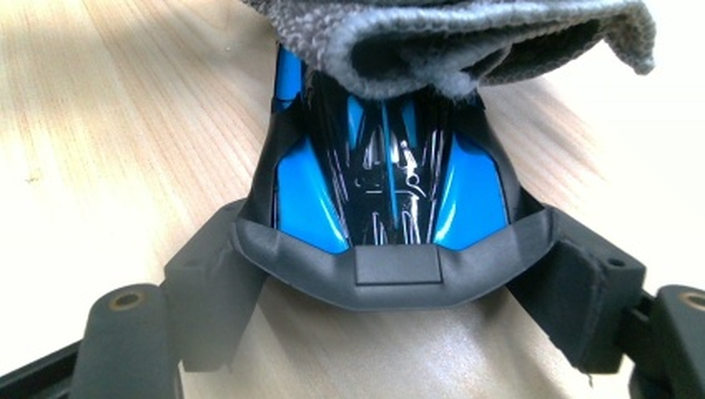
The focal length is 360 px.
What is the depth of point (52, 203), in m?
0.117
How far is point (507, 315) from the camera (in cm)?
9.8
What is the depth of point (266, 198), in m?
0.075
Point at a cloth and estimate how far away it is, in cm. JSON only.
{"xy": [449, 32], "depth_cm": 7.5}
